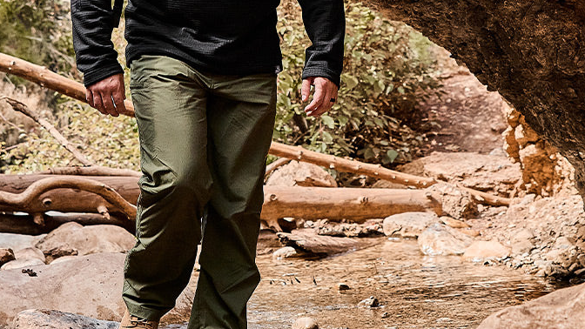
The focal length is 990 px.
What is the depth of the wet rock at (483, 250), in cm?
675.4
